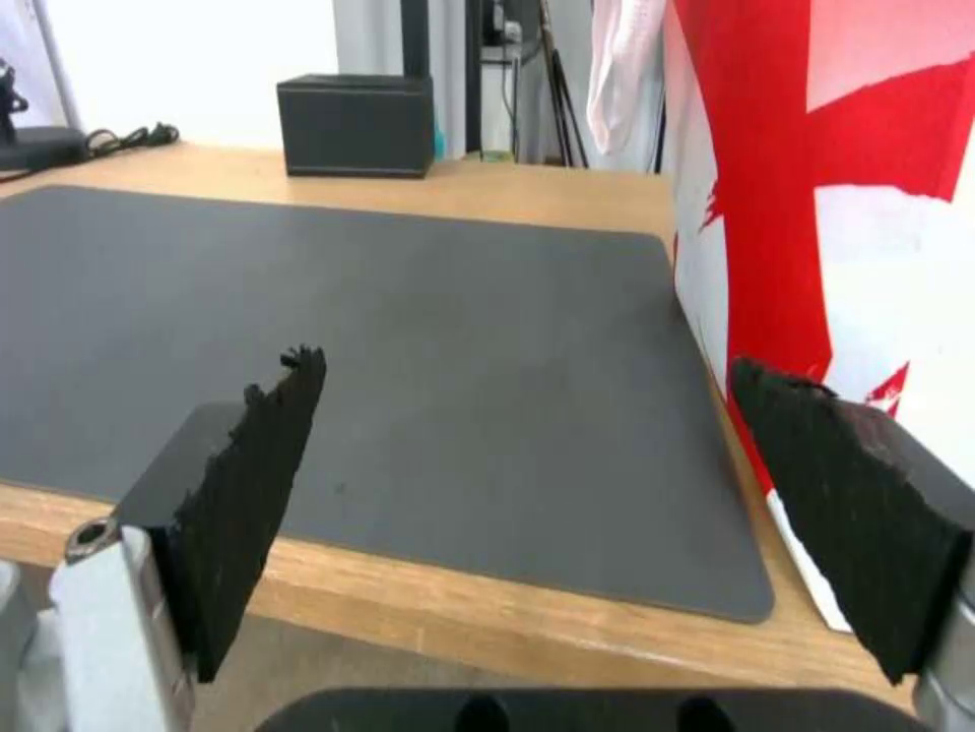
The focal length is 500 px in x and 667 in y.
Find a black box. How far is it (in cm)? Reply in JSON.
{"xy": [346, 125], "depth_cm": 69.0}
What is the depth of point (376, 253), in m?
0.501
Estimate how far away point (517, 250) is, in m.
0.514
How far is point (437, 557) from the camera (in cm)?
23.8
